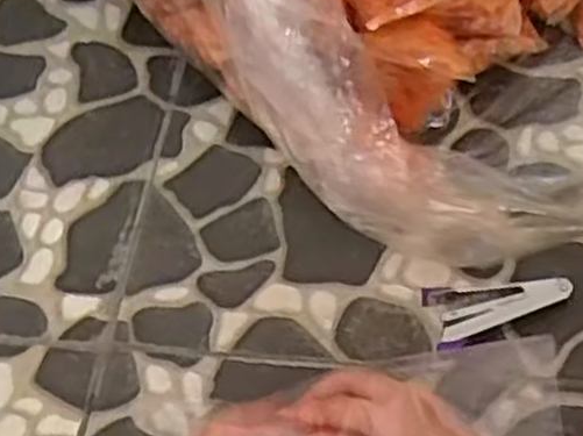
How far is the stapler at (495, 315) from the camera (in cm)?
56.2
